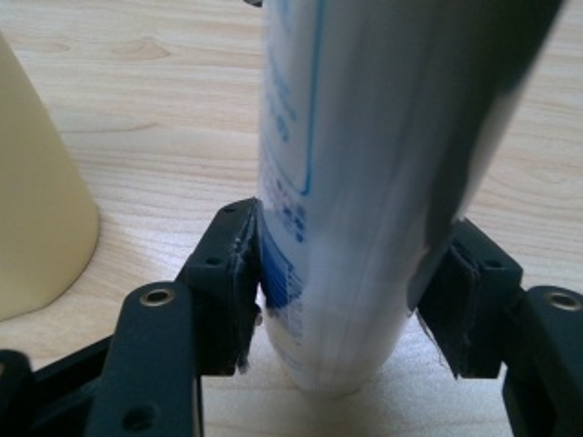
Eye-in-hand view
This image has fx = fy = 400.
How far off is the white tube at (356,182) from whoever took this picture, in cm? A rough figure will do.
5 cm.
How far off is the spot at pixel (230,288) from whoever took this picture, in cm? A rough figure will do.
7 cm.
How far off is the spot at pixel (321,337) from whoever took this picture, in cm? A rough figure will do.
8 cm.
